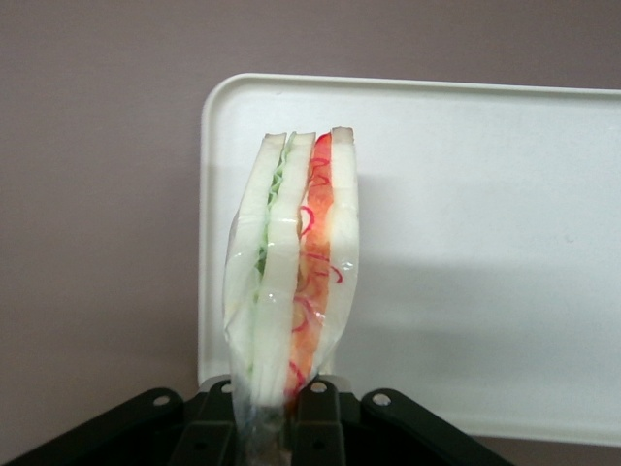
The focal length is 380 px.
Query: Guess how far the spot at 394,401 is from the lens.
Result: 0.11 m
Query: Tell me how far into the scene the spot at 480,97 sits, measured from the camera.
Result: 0.27 m
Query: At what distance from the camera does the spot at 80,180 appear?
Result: 0.30 m
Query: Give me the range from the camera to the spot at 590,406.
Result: 0.30 m
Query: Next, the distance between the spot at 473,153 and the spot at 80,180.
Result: 0.31 m
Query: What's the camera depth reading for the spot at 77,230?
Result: 0.30 m
